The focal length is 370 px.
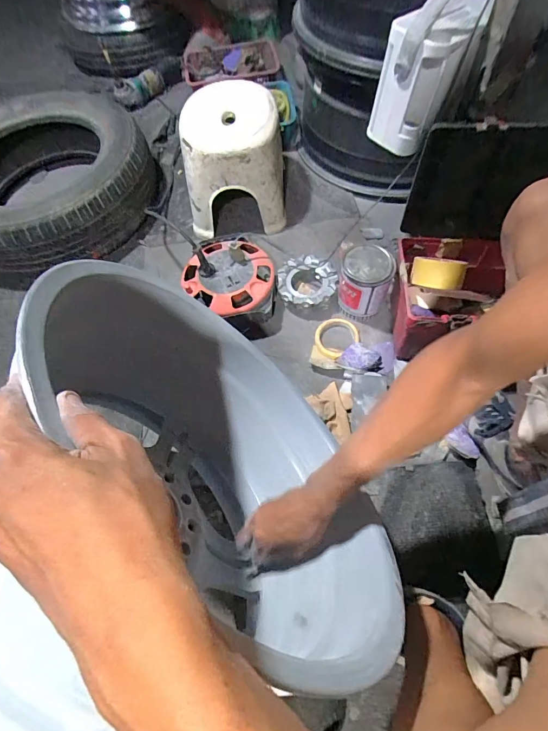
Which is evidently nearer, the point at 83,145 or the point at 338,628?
the point at 338,628

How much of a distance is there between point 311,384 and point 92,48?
1.25 m

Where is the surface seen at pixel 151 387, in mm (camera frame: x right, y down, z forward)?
(-186, 33, 564)

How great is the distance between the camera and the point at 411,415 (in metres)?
0.39

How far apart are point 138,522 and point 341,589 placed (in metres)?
0.34

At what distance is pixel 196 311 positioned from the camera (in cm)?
53.4

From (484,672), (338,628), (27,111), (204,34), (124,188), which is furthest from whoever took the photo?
(204,34)

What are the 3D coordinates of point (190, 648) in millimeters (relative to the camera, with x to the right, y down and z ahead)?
(-28, 95, 126)

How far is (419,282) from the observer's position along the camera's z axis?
678mm

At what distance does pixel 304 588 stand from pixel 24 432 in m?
0.39

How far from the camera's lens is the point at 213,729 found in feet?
0.38

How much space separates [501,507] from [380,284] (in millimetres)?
408

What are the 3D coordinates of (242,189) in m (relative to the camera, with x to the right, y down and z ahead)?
(-0.068, -0.387, 0.802)

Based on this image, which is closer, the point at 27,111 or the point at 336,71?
the point at 336,71

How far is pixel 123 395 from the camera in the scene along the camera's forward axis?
552mm

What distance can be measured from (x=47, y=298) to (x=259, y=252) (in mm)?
560

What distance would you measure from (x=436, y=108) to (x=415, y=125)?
0.122 ft

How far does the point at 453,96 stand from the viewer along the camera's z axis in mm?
542

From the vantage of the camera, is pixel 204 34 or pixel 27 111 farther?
pixel 204 34

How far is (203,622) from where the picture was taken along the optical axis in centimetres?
13.5

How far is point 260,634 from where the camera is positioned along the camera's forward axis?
1.388ft

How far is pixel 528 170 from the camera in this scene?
0.59 meters

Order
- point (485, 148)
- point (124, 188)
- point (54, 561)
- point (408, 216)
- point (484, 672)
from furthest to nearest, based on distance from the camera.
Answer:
1. point (124, 188)
2. point (408, 216)
3. point (485, 148)
4. point (484, 672)
5. point (54, 561)
